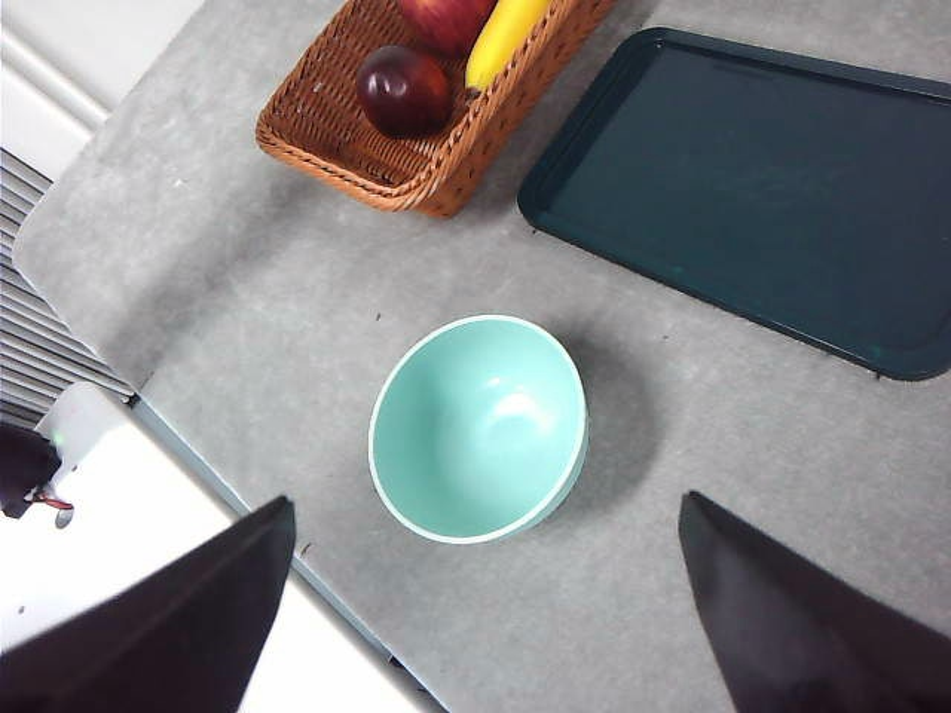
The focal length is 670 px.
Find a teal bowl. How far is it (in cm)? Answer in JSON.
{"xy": [480, 415], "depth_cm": 38.0}
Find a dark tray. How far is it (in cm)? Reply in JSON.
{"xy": [774, 184], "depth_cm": 37.7}
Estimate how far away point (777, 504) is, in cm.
31.6
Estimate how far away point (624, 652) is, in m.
0.317
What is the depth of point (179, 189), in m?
0.614
